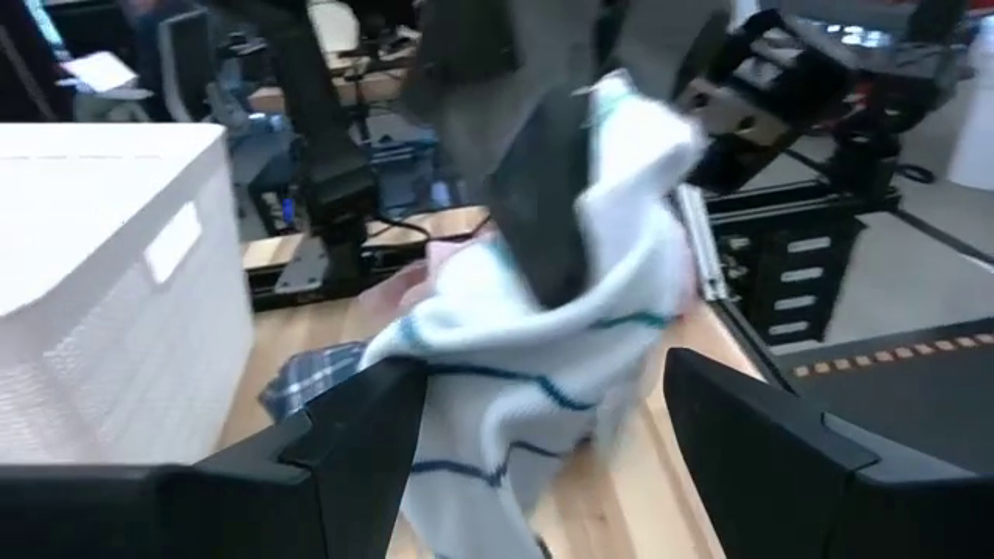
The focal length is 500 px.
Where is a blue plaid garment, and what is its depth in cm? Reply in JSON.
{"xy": [316, 370], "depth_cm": 33.7}
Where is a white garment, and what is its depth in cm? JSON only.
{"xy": [533, 388], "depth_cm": 8.9}
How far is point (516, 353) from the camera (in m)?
0.087
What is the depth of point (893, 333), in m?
1.558
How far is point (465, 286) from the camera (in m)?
0.093
